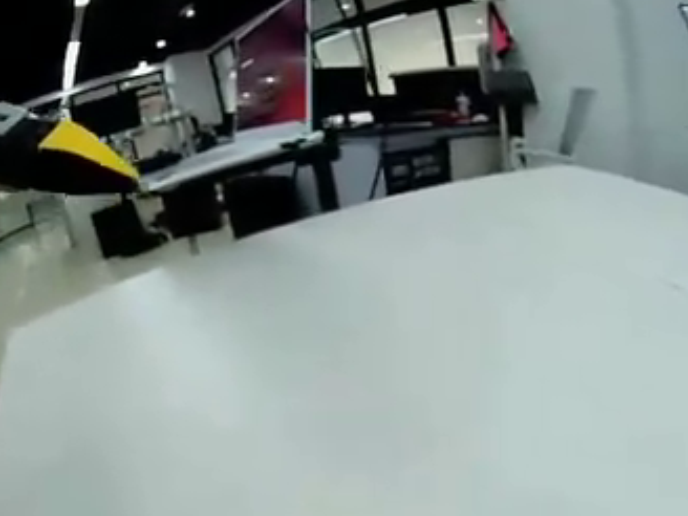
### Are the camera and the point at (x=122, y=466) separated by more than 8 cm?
Yep

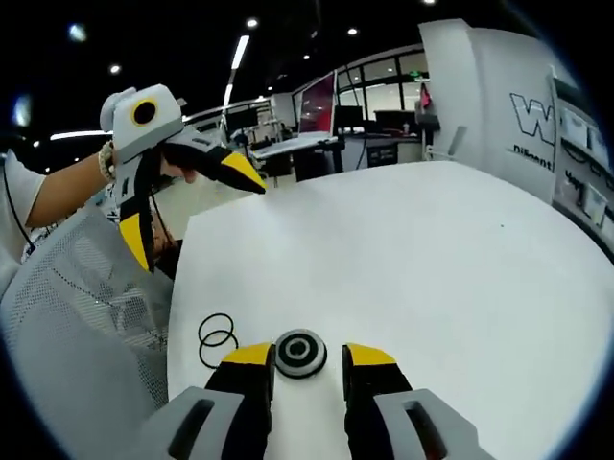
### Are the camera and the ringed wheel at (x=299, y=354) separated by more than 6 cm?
Yep

